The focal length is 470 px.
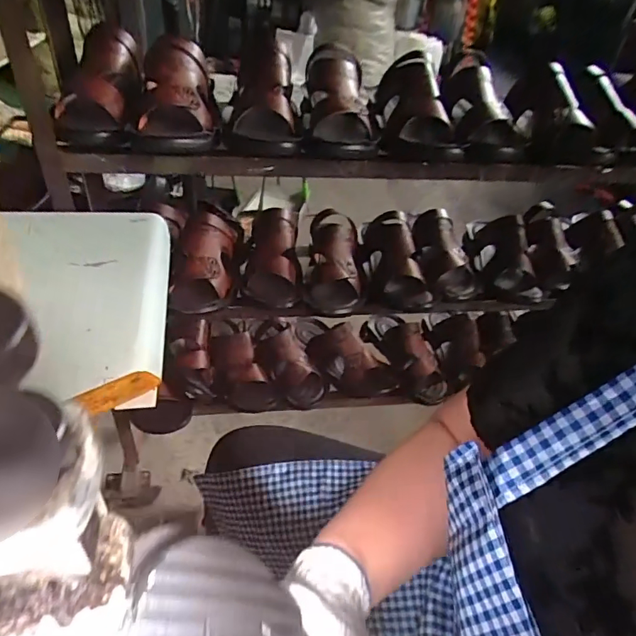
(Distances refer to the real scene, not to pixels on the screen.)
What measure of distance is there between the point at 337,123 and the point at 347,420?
983 mm

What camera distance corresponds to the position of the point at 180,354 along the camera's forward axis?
1006mm

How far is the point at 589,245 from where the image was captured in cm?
99.6

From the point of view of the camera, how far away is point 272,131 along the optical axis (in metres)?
0.704

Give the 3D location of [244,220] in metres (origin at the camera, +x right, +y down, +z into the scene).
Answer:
(-0.372, -0.494, 2.401)

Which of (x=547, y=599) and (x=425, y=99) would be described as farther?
(x=425, y=99)

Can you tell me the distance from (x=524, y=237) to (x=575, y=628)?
0.839 meters

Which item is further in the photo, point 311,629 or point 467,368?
point 467,368

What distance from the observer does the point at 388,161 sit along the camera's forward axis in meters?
0.691

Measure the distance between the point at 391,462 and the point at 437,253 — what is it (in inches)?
26.21

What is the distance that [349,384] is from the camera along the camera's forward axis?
3.497 feet

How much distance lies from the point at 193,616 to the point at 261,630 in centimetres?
3.5

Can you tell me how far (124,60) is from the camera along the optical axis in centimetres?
71.4

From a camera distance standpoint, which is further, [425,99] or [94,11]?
[94,11]

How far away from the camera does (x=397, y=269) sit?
0.873 m

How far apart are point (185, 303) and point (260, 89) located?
0.349 meters

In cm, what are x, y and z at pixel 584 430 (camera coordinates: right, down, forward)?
(13.4, 5.7, 23.8)

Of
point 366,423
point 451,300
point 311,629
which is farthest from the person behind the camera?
point 366,423

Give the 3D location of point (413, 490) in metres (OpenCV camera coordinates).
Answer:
(0.073, 0.131, 0.360)

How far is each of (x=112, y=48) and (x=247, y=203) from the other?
1.597m

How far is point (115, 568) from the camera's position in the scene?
7.7cm

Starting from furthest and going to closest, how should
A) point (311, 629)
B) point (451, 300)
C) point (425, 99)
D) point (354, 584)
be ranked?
point (451, 300) > point (425, 99) > point (354, 584) > point (311, 629)

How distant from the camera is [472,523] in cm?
27.2
